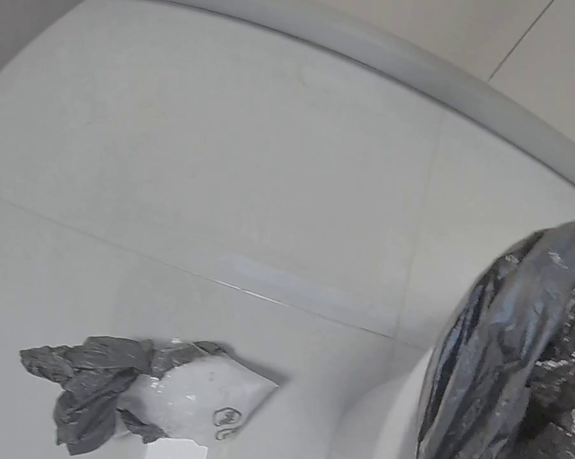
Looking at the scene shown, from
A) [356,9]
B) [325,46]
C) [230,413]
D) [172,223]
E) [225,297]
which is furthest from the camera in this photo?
[325,46]

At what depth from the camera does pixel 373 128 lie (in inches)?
20.07

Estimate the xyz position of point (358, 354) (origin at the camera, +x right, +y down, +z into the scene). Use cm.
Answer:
(7.3, 13.6, 34.0)

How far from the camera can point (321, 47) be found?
597 millimetres

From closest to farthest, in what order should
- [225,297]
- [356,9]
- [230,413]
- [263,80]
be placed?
[230,413] < [225,297] < [356,9] < [263,80]

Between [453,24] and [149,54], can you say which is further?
[149,54]

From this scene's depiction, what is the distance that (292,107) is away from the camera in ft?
1.671

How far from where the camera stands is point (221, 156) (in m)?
0.453

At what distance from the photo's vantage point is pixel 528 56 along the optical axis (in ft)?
1.237

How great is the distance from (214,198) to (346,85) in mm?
301

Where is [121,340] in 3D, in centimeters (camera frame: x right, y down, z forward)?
(-14.6, 8.5, 27.5)

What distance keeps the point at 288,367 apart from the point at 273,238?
149mm

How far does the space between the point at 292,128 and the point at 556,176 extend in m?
0.535

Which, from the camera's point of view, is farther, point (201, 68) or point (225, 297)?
point (201, 68)

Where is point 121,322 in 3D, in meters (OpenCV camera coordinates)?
(-0.179, 0.088, 0.344)

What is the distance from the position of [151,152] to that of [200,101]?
0.357ft

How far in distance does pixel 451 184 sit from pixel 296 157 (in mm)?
239

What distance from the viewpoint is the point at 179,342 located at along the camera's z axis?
1.009 feet

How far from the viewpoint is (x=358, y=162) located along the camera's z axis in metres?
0.472

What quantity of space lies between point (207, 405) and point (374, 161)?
382 mm

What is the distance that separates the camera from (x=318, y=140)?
1.585ft

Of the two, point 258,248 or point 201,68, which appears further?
point 201,68

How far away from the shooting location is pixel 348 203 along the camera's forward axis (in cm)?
43.5
